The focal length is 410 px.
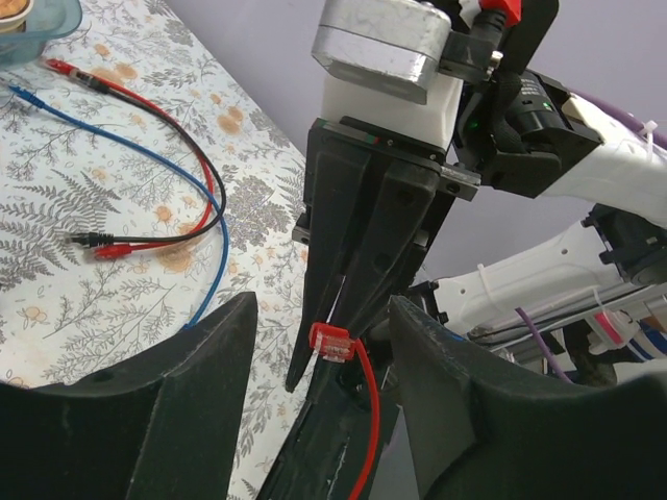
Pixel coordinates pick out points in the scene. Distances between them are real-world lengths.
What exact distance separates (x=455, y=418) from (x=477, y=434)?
0.010 meters

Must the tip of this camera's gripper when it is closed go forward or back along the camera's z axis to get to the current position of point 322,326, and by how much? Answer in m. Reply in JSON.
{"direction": "forward", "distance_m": 0.046}

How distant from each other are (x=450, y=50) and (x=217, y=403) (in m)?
0.129

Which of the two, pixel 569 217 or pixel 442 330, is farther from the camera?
pixel 569 217

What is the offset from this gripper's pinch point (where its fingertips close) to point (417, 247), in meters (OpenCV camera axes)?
(0.048, -0.021, 0.060)

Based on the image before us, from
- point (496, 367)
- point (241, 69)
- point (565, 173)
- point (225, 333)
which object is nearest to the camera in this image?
point (496, 367)

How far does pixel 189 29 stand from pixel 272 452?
716 millimetres

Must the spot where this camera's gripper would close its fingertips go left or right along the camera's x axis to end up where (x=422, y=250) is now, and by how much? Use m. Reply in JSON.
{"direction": "right", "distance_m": 0.052}

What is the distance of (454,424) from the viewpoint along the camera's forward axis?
0.072 meters

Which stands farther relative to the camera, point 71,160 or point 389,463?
point 389,463

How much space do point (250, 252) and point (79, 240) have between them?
0.696 feet

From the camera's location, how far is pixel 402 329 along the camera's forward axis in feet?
0.393

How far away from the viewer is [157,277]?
17.52 inches

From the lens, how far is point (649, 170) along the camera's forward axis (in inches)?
11.96

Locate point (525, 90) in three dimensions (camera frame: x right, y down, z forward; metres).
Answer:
(0.129, -0.105, 0.260)

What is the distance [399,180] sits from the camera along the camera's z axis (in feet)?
0.547

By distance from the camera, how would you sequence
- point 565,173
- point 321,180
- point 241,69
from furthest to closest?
1. point 241,69
2. point 565,173
3. point 321,180

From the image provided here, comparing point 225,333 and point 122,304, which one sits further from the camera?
point 122,304

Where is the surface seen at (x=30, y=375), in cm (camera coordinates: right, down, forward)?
(-23.9, 9.9, 32.7)

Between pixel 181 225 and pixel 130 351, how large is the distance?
171mm

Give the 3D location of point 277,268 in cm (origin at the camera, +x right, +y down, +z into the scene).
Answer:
(-6.7, 2.0, 57.7)

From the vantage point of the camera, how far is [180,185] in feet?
1.743

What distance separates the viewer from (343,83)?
0.166m

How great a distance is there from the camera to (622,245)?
1.335ft

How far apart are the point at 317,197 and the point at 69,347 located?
30.0 centimetres

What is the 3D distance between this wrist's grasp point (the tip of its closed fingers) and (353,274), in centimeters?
4.6

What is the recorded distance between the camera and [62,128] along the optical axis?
456mm
